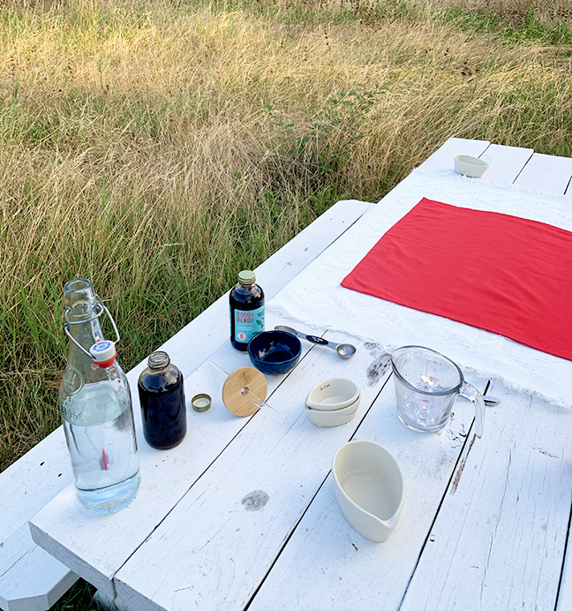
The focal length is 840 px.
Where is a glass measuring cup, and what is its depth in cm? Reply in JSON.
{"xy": [431, 389], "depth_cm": 117.8}
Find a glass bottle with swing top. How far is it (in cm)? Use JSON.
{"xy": [96, 407], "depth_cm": 101.9}
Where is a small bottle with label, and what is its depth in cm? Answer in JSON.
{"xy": [245, 310], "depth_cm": 125.5}
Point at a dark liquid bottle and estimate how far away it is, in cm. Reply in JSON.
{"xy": [162, 403], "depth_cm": 106.4}
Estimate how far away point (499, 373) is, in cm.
124.7
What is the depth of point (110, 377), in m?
1.017
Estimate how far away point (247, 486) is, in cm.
106.0
